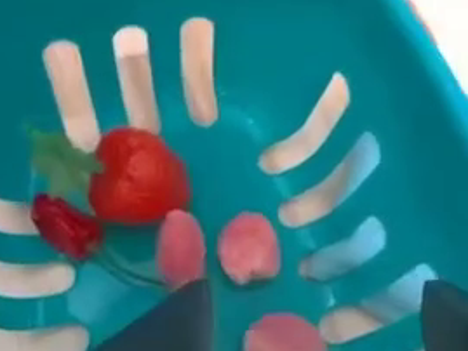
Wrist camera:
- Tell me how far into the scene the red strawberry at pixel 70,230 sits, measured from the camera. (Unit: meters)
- 0.217 meters
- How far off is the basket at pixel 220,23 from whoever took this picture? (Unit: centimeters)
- 22.4 centimeters
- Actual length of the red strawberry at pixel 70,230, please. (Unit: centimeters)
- 2.9 centimeters
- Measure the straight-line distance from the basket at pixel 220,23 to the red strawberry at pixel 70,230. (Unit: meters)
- 0.100 meters
